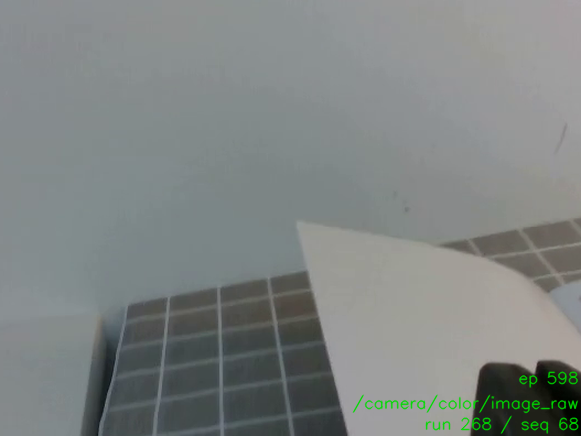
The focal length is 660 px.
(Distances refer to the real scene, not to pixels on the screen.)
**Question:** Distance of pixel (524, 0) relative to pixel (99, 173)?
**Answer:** ~33 centimetres

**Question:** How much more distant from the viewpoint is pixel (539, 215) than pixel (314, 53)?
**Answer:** ~11 centimetres

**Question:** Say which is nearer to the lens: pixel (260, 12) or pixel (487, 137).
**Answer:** pixel (260, 12)

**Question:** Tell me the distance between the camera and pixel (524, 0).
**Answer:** ~49 centimetres

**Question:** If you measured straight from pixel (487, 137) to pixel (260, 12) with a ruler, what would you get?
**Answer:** ~21 centimetres

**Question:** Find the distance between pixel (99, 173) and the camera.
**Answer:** ~49 centimetres

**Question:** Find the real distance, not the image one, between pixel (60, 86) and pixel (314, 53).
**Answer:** ~18 centimetres

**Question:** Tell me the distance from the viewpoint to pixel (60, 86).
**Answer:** ~45 centimetres

